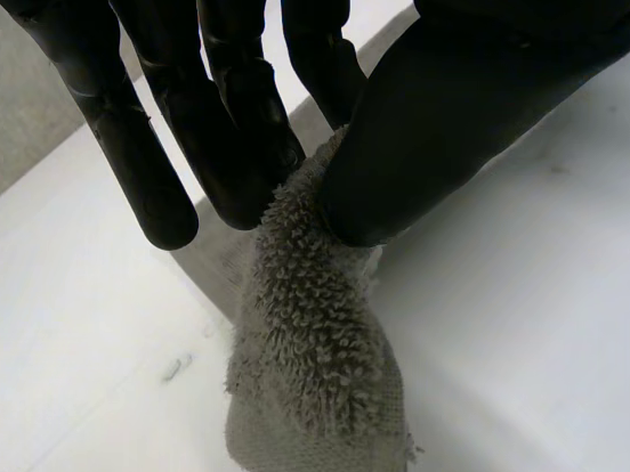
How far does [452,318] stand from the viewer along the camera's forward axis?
260mm

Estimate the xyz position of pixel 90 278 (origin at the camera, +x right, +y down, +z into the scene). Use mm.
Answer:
(-222, 42, 433)

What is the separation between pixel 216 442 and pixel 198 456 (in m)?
0.01

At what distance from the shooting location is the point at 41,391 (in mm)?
366

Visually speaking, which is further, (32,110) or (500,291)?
(32,110)

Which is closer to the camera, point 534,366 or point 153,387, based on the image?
point 534,366

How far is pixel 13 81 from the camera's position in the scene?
644mm

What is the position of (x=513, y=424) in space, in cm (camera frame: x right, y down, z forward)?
(9.6, 9.2, 22.0)

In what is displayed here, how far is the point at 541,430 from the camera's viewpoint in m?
0.21

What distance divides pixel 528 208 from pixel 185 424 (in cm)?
26.3

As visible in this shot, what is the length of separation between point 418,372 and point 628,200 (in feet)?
0.52

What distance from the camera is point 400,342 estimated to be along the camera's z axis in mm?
266

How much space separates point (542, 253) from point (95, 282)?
0.39 m

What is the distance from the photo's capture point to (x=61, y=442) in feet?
1.06

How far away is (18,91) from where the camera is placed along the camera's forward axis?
25.76 inches

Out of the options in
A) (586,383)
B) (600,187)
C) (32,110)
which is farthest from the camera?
(32,110)

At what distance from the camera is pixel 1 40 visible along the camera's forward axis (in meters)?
0.62

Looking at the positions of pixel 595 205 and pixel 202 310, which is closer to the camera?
pixel 595 205

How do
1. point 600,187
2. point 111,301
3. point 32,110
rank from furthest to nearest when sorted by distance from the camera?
1. point 32,110
2. point 111,301
3. point 600,187

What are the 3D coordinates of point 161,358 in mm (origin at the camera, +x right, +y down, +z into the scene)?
(-115, 92, 332)

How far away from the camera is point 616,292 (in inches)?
9.33

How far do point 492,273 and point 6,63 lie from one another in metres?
0.72

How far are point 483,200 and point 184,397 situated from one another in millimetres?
243
